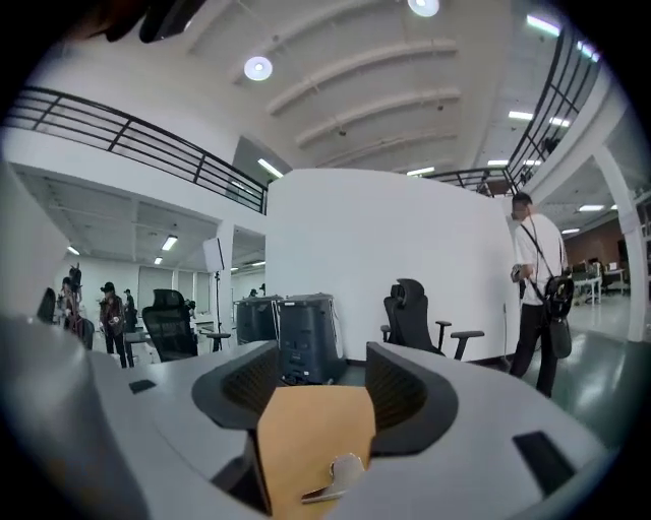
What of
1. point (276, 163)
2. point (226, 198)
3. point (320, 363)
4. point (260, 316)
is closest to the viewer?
point (320, 363)

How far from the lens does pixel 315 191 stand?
8.662 ft

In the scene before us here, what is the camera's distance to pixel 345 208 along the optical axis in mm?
2327

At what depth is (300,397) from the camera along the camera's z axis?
0.43 meters

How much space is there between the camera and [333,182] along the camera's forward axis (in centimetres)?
251.2

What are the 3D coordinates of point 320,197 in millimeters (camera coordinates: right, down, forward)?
(-40, -1178, 2567)

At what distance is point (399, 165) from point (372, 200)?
5.71 metres

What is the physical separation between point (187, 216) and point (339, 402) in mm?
3374

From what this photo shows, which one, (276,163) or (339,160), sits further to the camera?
(339,160)

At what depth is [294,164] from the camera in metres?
4.45

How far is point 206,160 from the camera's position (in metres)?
2.16

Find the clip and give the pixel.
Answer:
(337, 477)

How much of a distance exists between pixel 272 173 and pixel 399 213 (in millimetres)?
4459

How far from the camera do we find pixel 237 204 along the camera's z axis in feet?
8.33

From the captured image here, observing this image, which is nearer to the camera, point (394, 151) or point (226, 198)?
point (226, 198)

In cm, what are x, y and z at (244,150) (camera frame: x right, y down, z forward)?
(-215.8, -313.6, 338.8)

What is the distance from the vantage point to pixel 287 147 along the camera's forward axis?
4190 mm

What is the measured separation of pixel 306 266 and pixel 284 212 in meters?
1.25
